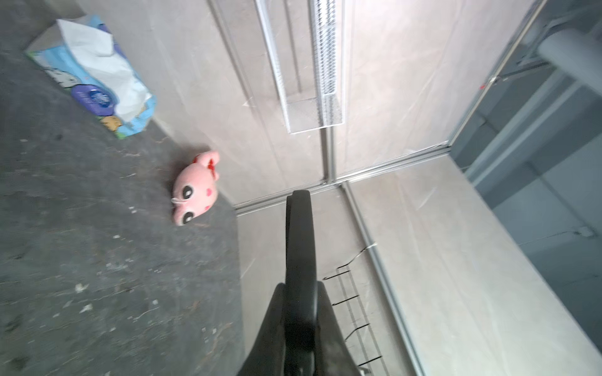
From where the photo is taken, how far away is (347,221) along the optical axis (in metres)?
0.829

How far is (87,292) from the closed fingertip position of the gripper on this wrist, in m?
0.316

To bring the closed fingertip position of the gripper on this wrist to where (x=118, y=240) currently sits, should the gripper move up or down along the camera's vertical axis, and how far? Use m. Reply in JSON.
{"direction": "down", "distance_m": 0.036}

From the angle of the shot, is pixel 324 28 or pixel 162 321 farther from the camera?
pixel 324 28

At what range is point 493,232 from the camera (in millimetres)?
734

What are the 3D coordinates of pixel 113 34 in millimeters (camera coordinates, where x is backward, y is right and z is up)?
(-366, -327, 233)

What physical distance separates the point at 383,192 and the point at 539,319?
21.30 inches

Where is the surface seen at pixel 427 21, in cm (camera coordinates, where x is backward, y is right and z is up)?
(-47.6, 28.8, 33.2)

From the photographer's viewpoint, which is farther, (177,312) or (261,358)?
(177,312)

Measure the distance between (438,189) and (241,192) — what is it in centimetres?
78.5

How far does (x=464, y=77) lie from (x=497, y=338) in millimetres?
714

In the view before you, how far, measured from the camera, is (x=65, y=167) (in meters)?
0.267

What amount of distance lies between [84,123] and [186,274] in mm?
309

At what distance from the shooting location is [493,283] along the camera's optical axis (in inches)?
26.04

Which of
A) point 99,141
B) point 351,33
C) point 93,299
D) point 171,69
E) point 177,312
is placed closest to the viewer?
point 93,299

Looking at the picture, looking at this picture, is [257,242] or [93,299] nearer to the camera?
[93,299]

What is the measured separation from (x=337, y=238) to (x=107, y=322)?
66.2 centimetres

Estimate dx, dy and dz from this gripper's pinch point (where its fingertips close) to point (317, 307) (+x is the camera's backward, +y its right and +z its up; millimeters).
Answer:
(19, 7, 8)

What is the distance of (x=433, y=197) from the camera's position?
0.826 metres

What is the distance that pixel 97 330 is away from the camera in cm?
25.6

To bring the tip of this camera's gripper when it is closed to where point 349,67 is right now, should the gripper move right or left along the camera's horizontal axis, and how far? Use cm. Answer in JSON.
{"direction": "right", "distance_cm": 12.2}

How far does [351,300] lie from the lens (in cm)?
69.0

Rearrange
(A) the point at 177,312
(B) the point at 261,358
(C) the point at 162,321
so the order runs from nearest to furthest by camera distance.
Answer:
(B) the point at 261,358
(C) the point at 162,321
(A) the point at 177,312

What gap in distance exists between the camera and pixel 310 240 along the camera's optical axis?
0.275 ft

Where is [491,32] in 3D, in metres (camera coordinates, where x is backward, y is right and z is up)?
(-0.537, 0.490, 0.349)

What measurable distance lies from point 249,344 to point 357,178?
2.247 ft

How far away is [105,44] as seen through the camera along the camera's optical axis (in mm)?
287
